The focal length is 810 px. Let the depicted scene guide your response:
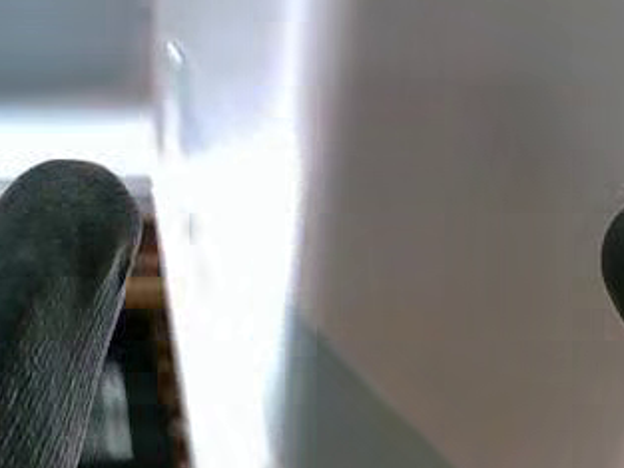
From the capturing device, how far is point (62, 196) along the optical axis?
9.1 centimetres

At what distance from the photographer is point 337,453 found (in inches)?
4.76

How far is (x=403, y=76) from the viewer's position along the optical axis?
9.9cm

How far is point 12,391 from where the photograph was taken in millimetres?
66

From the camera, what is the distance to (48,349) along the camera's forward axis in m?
0.073

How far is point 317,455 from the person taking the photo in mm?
119

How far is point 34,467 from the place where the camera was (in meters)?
0.072

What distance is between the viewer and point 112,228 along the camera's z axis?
0.312ft
